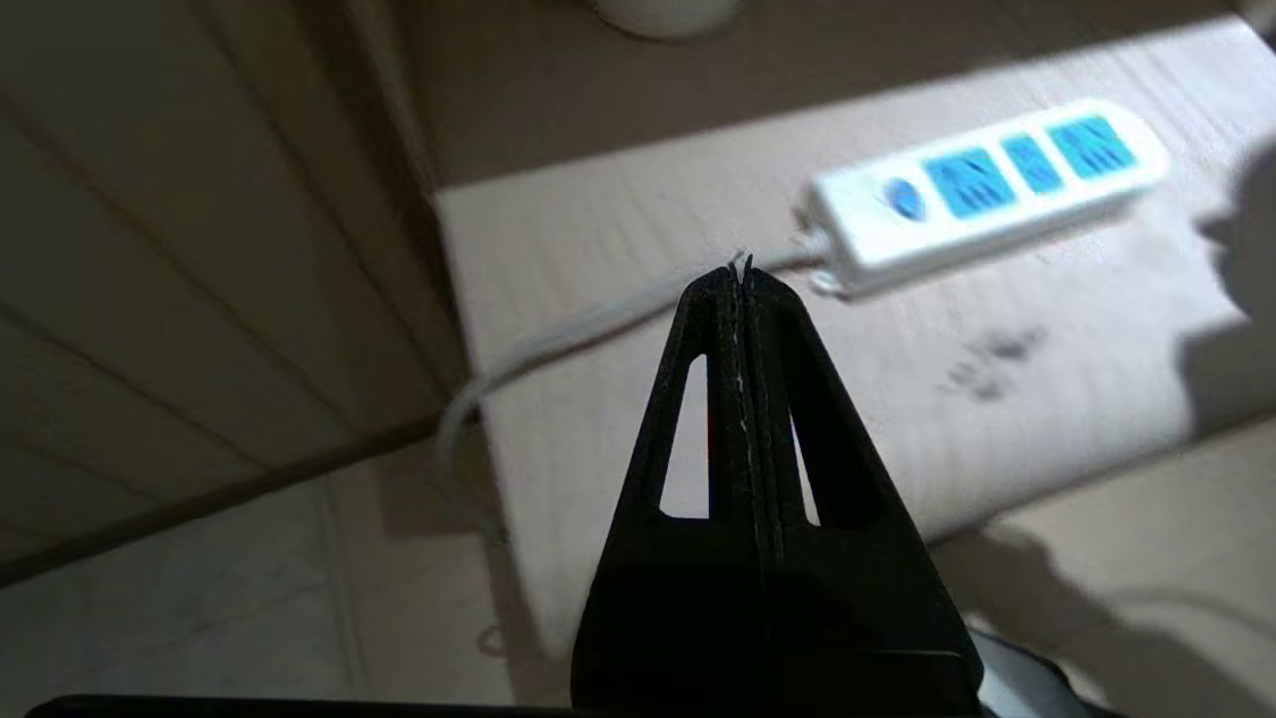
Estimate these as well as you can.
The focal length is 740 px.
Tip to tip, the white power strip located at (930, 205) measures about 17 centimetres.
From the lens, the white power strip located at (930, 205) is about 33 centimetres away.
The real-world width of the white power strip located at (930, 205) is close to 6 centimetres.
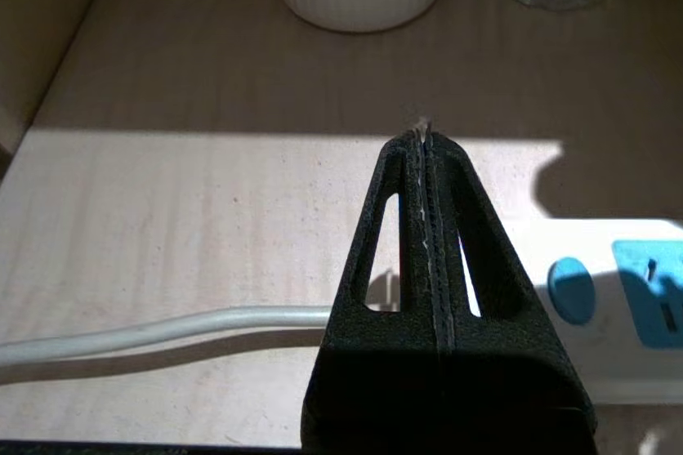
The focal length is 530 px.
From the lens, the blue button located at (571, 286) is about 19 centimetres away.
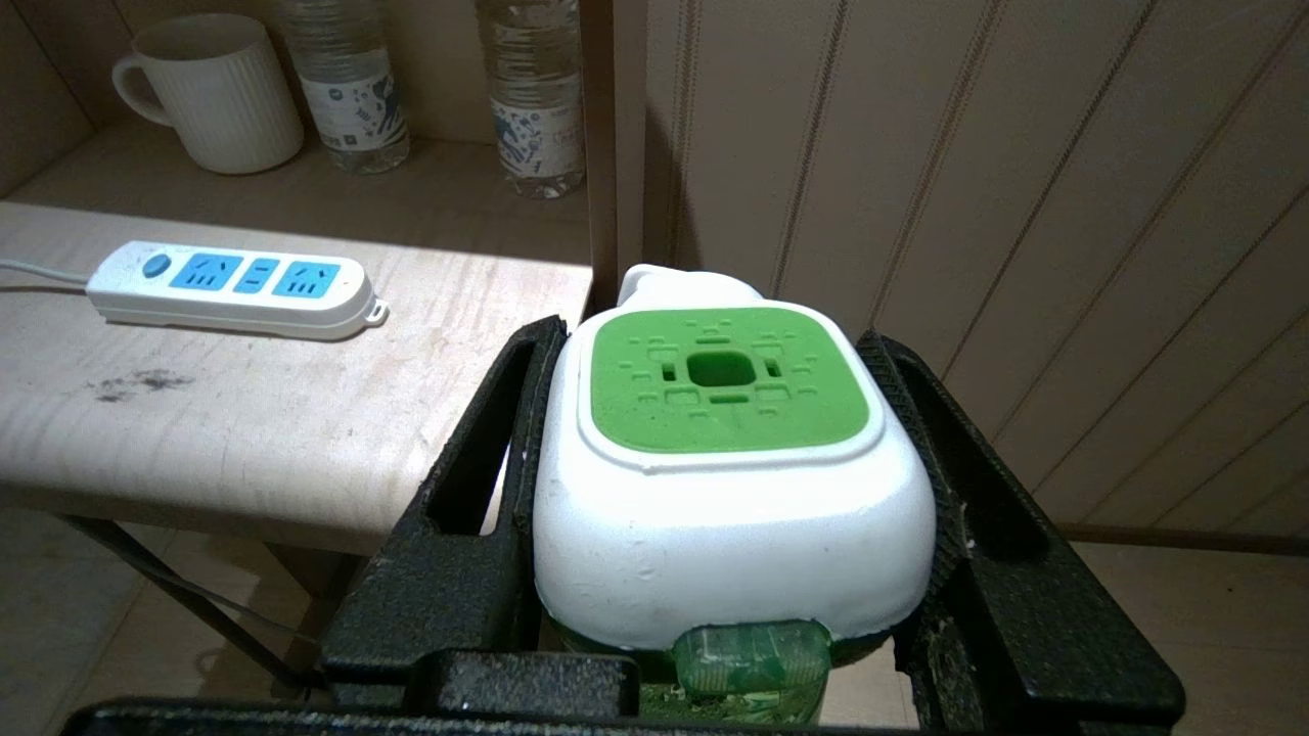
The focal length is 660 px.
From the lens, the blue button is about 39 centimetres away.
